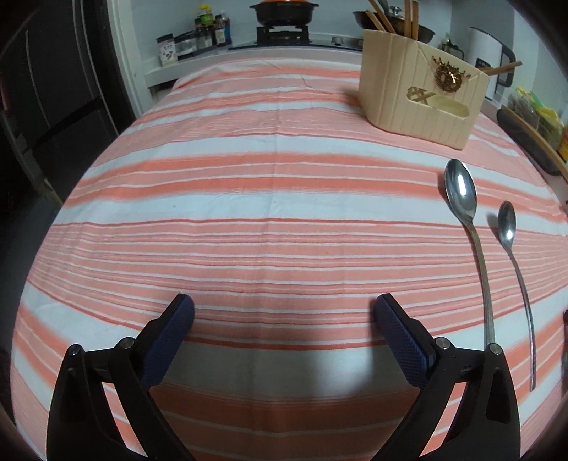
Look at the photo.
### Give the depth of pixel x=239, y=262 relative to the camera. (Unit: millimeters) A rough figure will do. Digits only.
130

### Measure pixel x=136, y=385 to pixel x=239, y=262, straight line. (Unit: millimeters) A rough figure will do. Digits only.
93

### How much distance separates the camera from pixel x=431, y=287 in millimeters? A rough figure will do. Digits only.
113

